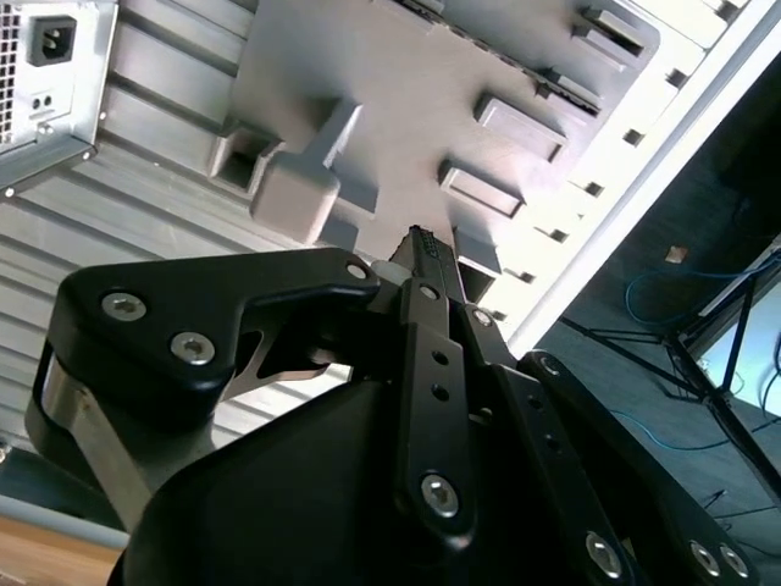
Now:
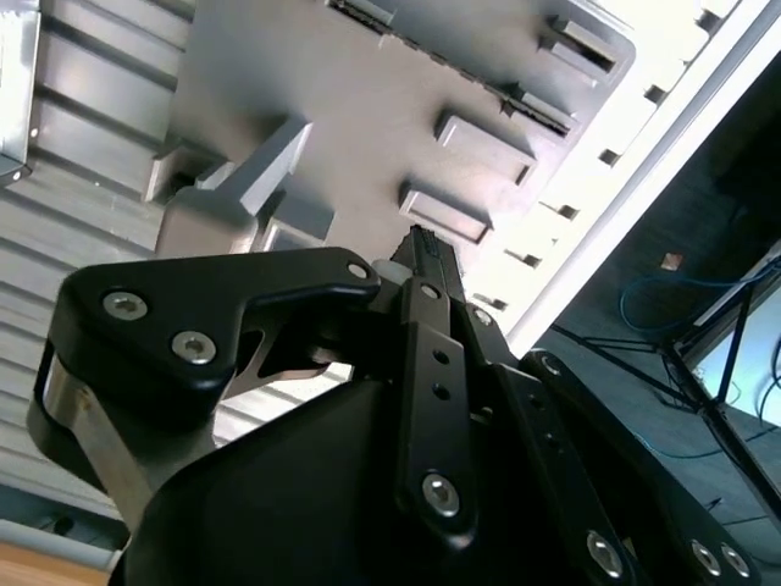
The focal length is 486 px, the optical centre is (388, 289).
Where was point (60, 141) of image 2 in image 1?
[125, 123]
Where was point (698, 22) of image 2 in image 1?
[717, 12]
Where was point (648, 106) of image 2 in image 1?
[670, 90]
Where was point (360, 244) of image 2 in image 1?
[403, 219]
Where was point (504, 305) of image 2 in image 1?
[532, 278]
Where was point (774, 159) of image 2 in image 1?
[776, 153]
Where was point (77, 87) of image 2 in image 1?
[144, 73]
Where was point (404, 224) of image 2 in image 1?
[443, 200]
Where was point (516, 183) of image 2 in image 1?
[549, 161]
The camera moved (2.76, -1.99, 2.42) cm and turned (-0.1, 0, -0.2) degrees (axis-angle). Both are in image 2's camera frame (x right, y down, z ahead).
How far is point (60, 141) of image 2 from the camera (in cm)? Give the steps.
Match in image 1: (125, 123)
Lens distortion: small
Corrected for the turn = (125, 123) rotated by (0.1, 0, 0.2) degrees = (125, 121)
Disparity in x = 125 - 60 = 65 px
Pixels from centre = 125 - 388 = -263 px
Depth = (focal length * move right - pixels from centre * move ahead) / disparity = (486 * 2.76 - (-263) * 2.42) / 65 = (1341.36 - (-636.46)) / 65 = 1977.82 / 65 = 30.4 cm
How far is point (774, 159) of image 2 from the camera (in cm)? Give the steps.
Match in image 1: (776, 153)
Lens distortion: small
Corrected for the turn = (776, 153) rotated by (0.1, 0, 0.2) degrees = (777, 153)
Disparity in y = 153 - 159 = -6 px, too small to triangulate
Depth by eye: about 106.7 cm
